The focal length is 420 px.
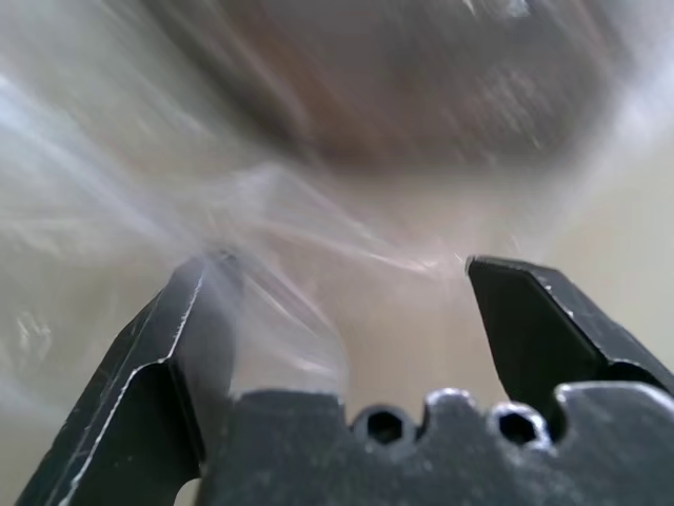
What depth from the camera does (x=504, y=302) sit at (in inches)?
3.39

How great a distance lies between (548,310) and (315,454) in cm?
4.8

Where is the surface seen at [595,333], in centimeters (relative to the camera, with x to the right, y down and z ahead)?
(4.1, 1.2, 6.4)

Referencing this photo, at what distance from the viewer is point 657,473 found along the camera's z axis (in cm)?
4.5

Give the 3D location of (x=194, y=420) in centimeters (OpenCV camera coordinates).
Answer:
(-2.2, 2.7, 6.6)

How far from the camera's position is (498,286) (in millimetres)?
88

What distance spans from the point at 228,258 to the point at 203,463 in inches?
1.70

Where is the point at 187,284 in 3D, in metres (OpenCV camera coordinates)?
(-0.027, 0.006, 0.077)

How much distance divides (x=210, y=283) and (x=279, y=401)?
36mm

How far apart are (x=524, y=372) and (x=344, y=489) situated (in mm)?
51

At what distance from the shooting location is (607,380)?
6.0 centimetres

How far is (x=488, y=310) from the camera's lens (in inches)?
3.74

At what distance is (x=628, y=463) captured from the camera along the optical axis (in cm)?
4.6

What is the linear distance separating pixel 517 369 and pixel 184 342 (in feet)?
0.209

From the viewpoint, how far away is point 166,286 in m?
0.077

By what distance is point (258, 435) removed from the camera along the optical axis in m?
0.049

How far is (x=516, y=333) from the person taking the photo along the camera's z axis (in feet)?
0.268
